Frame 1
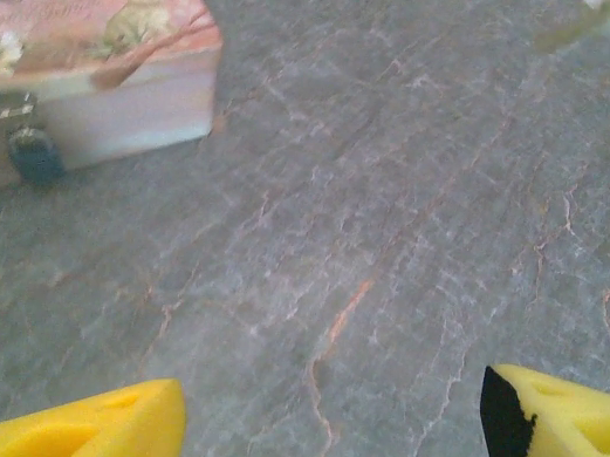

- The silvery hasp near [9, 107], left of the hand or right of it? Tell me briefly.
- Left, I think.
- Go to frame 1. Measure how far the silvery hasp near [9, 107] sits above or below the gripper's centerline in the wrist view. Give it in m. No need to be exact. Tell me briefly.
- Should be 0.02 m up.
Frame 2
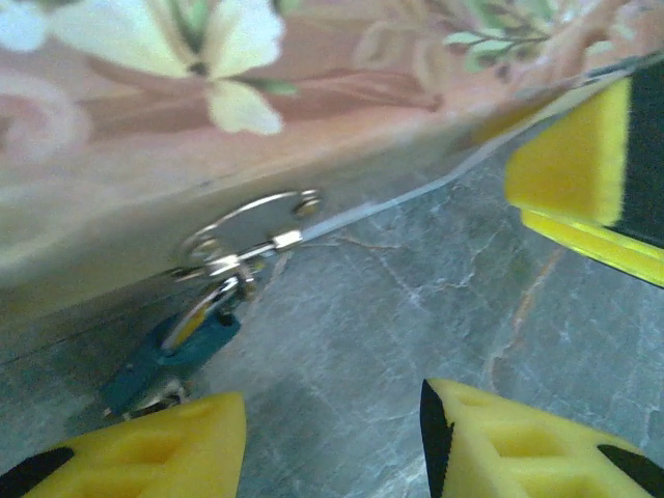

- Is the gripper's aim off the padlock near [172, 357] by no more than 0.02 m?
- no
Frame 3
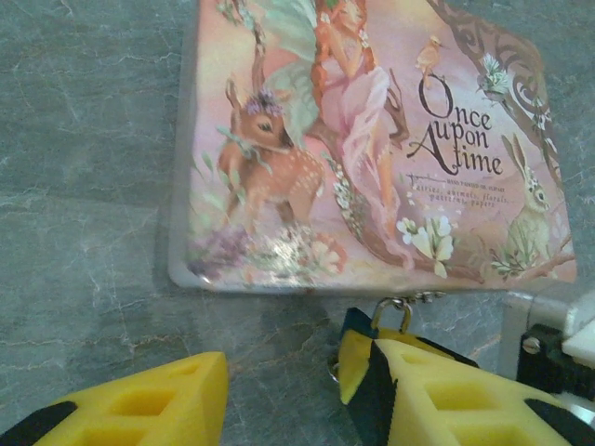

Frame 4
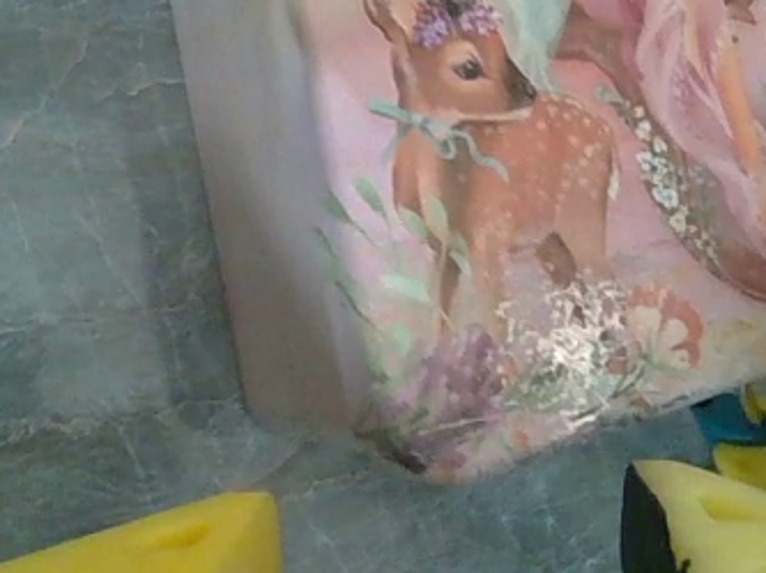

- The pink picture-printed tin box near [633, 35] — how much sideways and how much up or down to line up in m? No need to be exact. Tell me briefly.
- Roughly 0.04 m right and 0.02 m up.
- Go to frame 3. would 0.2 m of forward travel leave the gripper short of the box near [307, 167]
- no
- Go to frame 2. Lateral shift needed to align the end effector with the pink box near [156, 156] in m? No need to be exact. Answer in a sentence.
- I'd say 0.02 m left.
